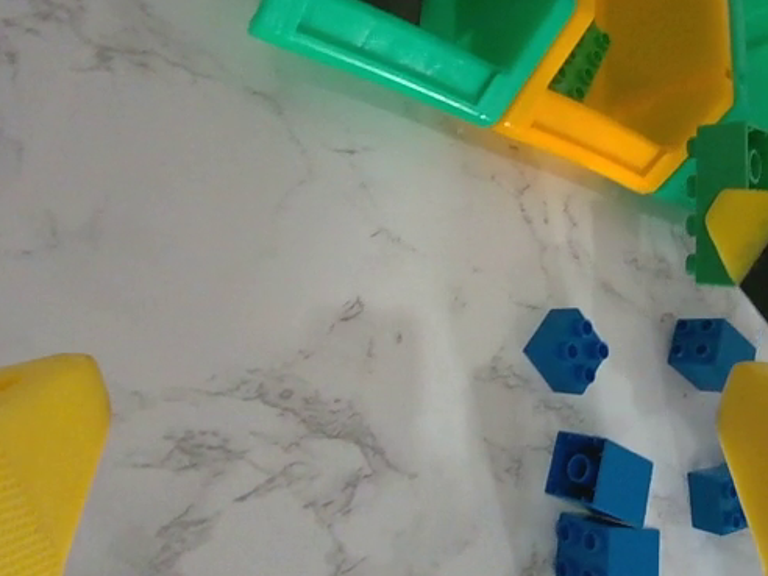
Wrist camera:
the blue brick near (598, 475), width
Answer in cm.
3.3 centimeters.
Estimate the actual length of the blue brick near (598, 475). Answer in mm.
49 millimeters.
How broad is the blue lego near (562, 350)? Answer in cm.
3.5 centimeters.
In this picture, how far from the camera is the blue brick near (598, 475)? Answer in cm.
28.7 centimeters.
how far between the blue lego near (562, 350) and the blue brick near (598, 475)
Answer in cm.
5.9 centimeters.
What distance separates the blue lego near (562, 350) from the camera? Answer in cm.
30.0 centimeters.
